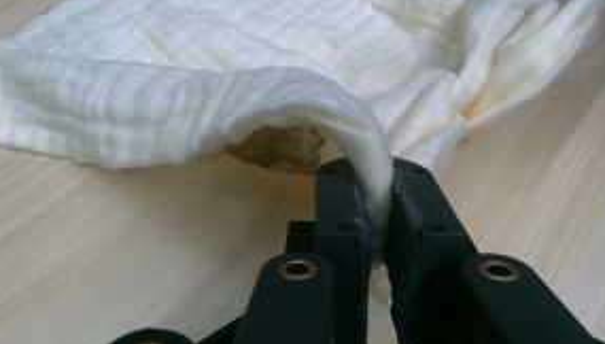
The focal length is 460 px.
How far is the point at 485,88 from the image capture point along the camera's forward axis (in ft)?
0.573

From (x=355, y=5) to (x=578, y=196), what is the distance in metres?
0.147

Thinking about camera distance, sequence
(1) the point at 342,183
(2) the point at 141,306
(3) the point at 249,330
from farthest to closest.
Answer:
(2) the point at 141,306 > (1) the point at 342,183 > (3) the point at 249,330

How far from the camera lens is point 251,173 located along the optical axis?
18.9cm

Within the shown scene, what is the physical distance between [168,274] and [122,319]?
0.020 m

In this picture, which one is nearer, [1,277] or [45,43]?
[1,277]

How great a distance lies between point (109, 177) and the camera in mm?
186

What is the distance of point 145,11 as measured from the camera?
0.238 meters

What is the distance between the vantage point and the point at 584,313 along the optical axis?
0.530 feet

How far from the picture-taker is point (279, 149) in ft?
0.589

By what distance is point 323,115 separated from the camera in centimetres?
10.3

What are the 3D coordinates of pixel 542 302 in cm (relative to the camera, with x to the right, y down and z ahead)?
(3.4, 1.8, 6.3)

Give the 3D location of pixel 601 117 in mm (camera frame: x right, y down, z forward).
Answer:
(144, -26, 212)

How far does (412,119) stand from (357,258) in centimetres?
9.9

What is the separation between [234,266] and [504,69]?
12.4 cm

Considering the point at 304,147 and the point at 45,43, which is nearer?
the point at 304,147

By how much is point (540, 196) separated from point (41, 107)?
0.685 ft

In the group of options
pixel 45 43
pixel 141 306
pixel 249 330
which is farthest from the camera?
pixel 45 43

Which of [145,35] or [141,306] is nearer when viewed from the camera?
[141,306]

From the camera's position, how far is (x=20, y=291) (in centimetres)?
16.1

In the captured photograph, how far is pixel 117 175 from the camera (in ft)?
0.613

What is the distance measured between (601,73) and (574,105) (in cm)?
3.2

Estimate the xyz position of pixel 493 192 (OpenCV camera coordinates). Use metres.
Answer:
(0.080, 0.008, 0.188)
